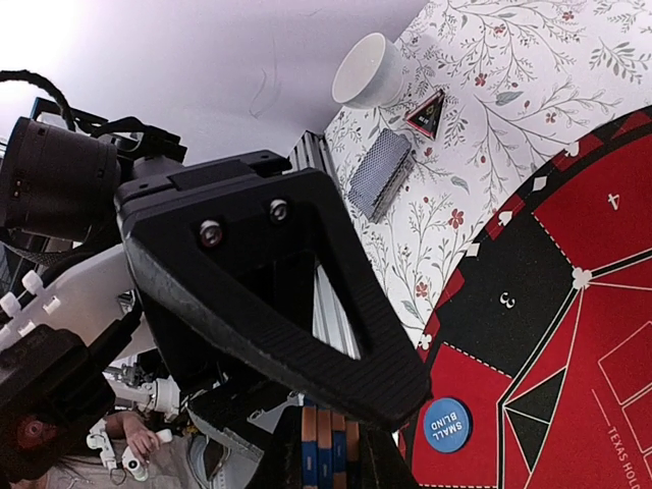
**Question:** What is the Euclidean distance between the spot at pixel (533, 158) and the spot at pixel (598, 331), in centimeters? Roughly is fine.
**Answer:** 16cm

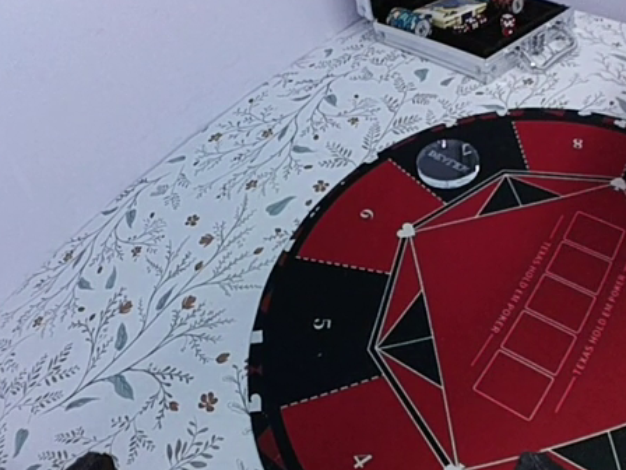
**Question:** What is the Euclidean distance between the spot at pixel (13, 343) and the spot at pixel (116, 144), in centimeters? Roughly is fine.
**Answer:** 27cm

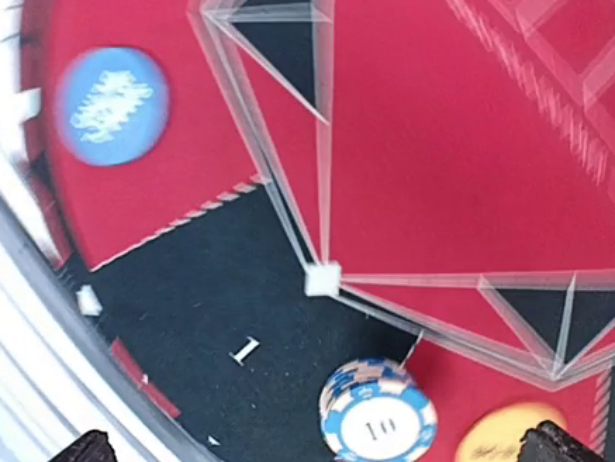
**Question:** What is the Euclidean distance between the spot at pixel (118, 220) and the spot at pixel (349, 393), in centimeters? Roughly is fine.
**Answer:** 11cm

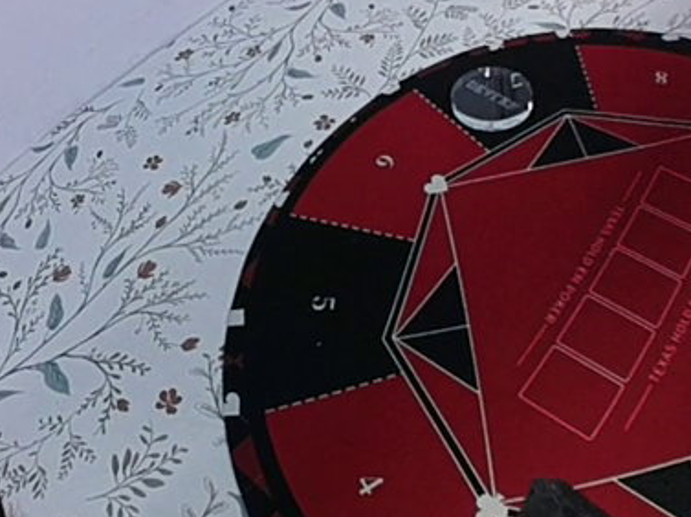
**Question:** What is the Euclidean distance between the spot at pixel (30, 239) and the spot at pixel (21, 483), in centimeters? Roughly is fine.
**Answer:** 21cm

